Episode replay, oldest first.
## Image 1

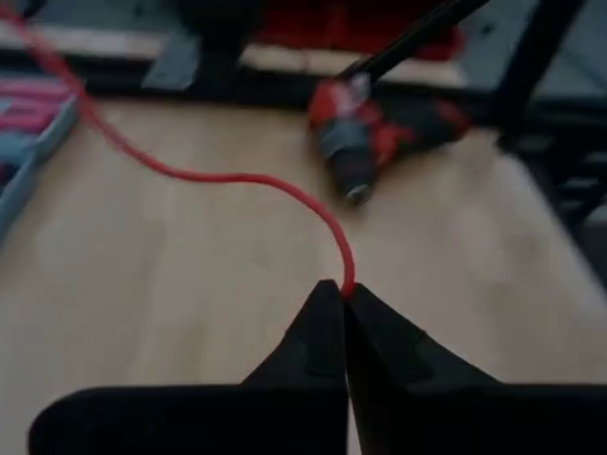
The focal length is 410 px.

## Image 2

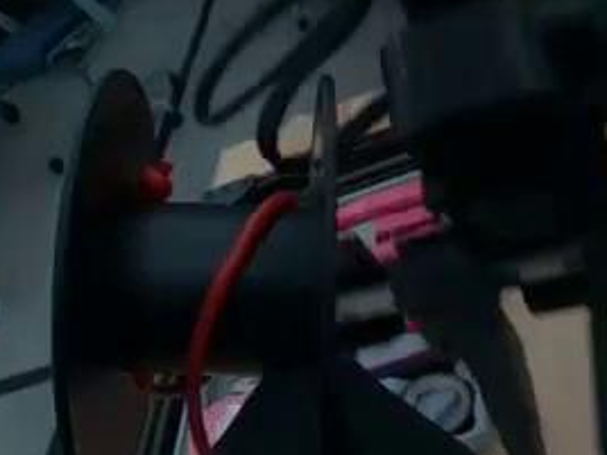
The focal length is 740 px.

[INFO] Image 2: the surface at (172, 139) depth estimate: 2890 mm
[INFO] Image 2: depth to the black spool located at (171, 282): 116 mm
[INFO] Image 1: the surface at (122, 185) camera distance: 382 mm
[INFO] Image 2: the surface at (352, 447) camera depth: 80 mm
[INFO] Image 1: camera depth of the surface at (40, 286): 298 mm
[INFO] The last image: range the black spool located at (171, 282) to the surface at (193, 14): 3904 mm
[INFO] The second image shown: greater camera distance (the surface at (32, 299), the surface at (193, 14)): the surface at (193, 14)
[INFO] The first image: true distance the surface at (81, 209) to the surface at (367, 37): 1697 mm
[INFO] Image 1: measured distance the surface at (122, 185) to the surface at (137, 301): 135 mm
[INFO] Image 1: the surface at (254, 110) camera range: 499 mm
